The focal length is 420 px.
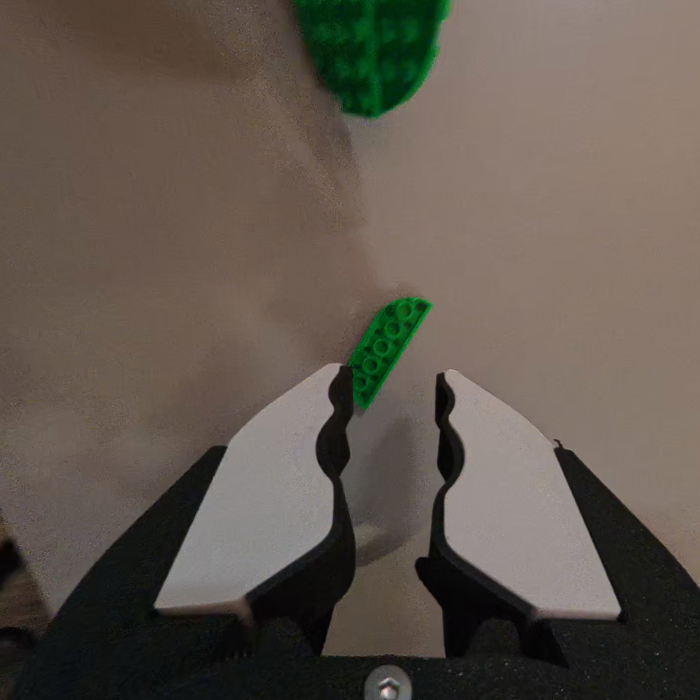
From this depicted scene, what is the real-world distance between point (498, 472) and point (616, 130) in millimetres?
142

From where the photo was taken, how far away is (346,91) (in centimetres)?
14.3

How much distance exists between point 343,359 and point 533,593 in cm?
11.7

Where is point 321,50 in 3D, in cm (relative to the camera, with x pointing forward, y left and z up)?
(14.5, 0.7, 9.1)

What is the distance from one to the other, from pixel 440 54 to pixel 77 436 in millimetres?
192

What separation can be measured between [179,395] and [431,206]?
0.392 feet

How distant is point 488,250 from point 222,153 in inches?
3.93

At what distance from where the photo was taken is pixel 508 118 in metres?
0.154

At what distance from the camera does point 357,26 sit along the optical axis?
128mm

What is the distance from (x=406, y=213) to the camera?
159 millimetres

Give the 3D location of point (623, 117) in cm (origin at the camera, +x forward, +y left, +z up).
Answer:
(15.3, -9.9, 8.2)

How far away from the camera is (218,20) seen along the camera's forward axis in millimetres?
156

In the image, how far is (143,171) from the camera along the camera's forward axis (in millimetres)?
161

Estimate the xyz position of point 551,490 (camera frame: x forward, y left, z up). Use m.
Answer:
(0.075, -0.040, -0.028)

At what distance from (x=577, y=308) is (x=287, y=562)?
14.7cm

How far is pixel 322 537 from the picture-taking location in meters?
0.069

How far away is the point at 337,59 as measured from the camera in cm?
14.0

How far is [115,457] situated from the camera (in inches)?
6.75
